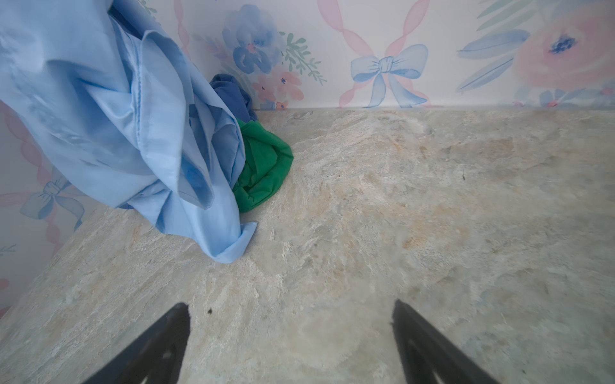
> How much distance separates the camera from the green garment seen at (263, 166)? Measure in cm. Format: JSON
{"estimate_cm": 43.7}
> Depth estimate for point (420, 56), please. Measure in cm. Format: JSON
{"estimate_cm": 41.1}
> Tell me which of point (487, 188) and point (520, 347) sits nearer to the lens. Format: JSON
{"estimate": "point (520, 347)"}
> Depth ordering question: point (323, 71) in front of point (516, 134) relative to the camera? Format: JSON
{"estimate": false}
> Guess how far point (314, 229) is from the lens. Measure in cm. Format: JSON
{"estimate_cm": 36.7}
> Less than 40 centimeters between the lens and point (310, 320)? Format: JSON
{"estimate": true}
